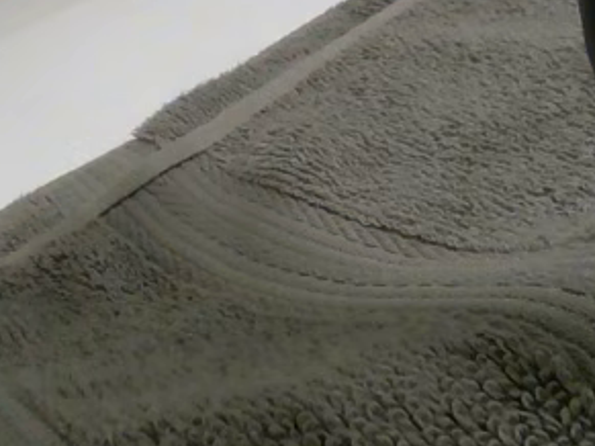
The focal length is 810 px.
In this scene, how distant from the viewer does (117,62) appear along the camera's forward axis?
442mm

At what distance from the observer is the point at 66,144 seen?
377mm

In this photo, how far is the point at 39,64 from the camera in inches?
18.22

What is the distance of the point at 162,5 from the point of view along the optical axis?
0.50 metres

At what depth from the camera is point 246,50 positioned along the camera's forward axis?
42.8cm

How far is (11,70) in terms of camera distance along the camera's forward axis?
46.7 cm

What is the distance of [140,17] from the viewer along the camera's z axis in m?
0.49

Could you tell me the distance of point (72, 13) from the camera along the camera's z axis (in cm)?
52.2

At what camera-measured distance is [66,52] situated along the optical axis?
0.47 metres
